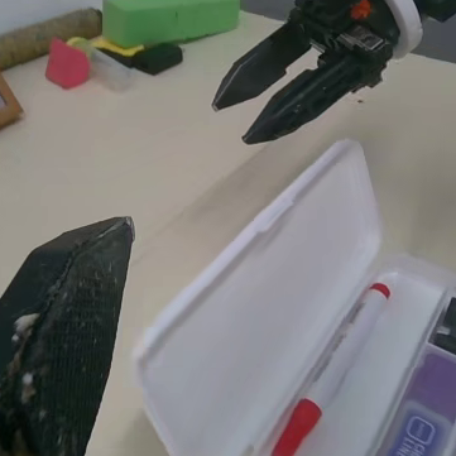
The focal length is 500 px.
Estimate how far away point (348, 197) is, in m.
0.314
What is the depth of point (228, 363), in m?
0.233
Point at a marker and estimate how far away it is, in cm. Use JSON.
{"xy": [349, 342], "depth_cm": 29.7}
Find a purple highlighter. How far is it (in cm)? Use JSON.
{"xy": [431, 406], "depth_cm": 26.4}
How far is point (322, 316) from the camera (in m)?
0.307
